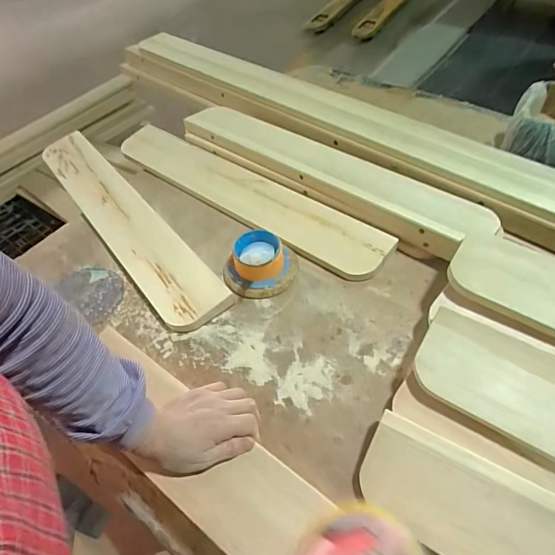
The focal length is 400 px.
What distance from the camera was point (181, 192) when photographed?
755 millimetres

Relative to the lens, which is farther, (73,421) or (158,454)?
(158,454)

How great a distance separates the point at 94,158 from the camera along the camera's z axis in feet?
2.67

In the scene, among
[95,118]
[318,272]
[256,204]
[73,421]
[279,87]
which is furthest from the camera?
[95,118]

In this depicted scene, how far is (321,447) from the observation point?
460 millimetres

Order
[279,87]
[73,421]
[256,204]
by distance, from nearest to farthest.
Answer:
[73,421] → [256,204] → [279,87]

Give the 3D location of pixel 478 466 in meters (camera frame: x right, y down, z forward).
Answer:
(0.195, 0.184, 0.387)

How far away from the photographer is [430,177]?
0.64m

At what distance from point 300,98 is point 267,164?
19.0 cm

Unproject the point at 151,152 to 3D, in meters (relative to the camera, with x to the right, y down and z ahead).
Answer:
(-0.257, -0.256, 0.815)

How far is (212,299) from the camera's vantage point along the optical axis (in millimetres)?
561

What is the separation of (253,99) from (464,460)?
74.9cm

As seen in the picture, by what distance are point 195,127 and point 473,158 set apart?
51.5 centimetres

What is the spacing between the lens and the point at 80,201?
2.393ft

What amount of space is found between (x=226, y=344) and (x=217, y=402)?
11.5cm

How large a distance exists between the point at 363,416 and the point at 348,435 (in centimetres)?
3.0

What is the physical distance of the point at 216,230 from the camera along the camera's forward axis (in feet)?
2.27

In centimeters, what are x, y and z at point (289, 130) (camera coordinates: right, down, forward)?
(2.4, -28.9, 78.0)

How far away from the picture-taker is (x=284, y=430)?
1.566 feet

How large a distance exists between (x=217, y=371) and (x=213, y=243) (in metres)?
0.24

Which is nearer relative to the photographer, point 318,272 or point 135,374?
point 135,374

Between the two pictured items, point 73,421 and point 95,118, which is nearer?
point 73,421

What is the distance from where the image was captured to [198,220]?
2.354ft
